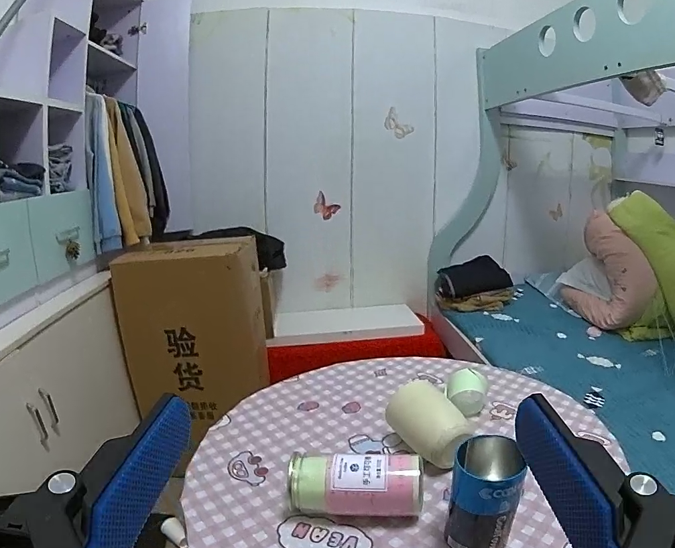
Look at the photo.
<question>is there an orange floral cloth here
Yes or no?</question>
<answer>no</answer>
<question>Does the photo show a blue tin cup? Yes or no?</question>
<answer>yes</answer>
<question>Locate a cardboard box with one point.</question>
<answer>x=192, y=332</answer>
<question>Locate a pink-and-green can and estimate the distance from the camera (centimeters).</question>
<answer>x=356, y=484, 35.8 cm</answer>
<question>does the camera sit more than 270 cm from pixel x=573, y=361
Yes or no?</question>
<answer>no</answer>
